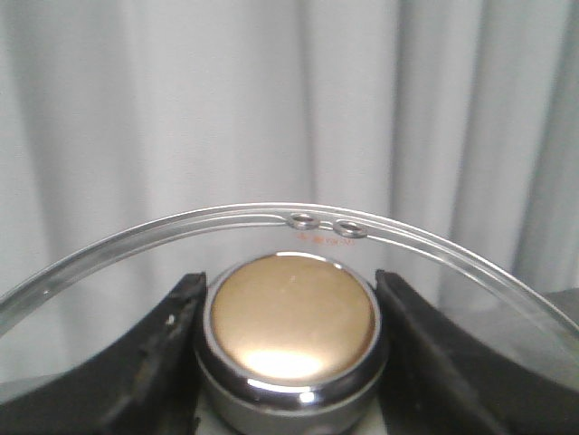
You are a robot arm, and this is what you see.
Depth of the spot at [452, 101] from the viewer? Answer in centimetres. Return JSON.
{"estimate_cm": 53.5}
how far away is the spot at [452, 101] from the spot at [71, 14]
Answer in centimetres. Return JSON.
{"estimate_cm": 41.3}
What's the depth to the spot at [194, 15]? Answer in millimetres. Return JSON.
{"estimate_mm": 411}
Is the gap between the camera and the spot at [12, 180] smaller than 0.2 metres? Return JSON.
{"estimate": false}
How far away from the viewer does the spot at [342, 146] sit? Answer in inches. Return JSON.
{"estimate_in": 20.2}
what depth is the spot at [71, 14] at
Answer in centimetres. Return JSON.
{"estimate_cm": 39.3}
